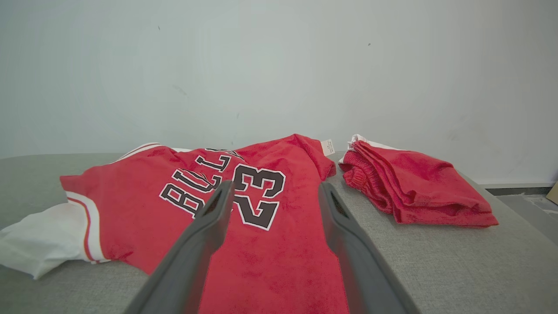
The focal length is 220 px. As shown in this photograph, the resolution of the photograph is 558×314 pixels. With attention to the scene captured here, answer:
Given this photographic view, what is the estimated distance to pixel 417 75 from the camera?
1.982 feet

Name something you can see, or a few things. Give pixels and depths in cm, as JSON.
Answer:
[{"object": "garment", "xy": [144, 205], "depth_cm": 24.1}]

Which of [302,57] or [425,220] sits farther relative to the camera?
[302,57]

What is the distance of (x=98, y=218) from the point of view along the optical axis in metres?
0.22

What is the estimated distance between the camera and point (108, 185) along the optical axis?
0.25 meters

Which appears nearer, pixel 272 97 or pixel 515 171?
pixel 272 97

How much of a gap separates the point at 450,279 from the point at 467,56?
66.9 cm

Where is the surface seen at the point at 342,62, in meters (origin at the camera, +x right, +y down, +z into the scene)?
(0.182, -0.265, 0.587)

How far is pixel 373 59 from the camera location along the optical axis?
23.02 inches

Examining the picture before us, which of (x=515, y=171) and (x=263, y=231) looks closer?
(x=263, y=231)

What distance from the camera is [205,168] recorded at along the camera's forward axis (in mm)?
307

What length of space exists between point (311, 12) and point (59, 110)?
2.658 feet

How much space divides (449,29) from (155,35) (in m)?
0.78

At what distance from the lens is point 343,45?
1.857 feet

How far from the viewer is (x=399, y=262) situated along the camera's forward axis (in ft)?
0.69

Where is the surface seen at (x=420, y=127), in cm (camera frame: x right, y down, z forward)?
(46.5, -9.7, 68.6)

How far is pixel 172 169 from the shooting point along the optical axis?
28.2 centimetres

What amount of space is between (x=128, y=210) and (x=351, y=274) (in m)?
0.25
